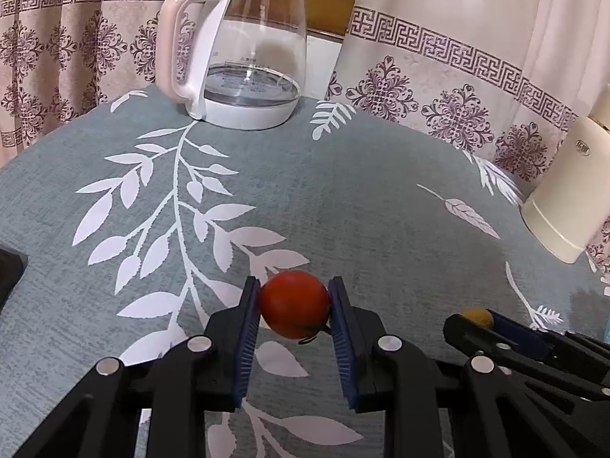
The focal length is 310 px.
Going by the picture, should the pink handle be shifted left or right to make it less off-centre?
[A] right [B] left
A
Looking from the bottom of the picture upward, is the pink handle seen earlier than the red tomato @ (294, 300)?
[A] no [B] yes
A
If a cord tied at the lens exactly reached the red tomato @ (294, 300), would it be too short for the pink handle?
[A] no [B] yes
B
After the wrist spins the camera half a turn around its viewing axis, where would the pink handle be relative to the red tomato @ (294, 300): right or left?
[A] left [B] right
B
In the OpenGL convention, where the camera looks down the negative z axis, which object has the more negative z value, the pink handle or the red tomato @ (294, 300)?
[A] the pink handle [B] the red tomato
A
